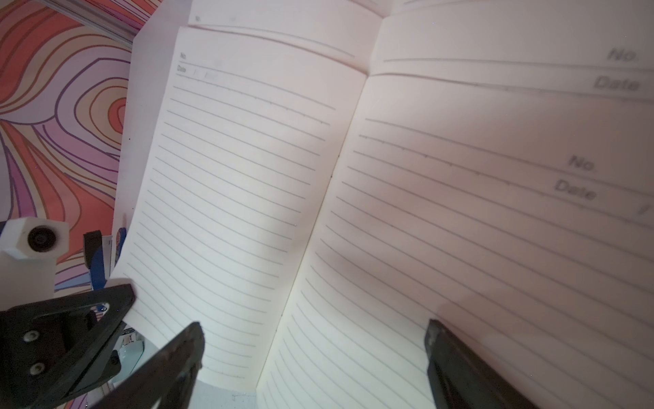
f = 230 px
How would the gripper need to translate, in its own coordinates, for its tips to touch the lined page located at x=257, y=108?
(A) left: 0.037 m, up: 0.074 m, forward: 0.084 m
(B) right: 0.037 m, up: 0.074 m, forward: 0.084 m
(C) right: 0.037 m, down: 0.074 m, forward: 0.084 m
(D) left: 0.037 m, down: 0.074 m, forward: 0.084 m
A
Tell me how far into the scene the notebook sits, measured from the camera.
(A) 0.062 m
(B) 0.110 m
B
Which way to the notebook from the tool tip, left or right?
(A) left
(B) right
B
